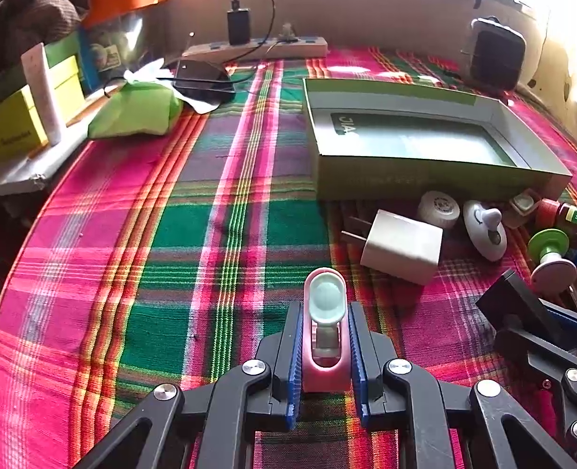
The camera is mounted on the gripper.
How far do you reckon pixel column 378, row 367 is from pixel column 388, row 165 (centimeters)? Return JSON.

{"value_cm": 12.6}

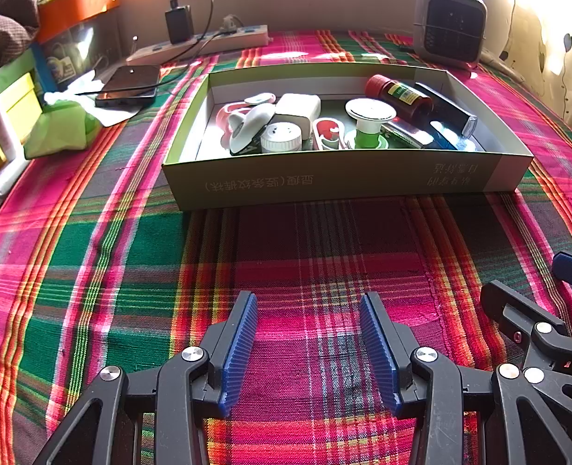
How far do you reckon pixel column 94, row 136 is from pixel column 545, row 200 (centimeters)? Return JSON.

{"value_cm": 42.3}

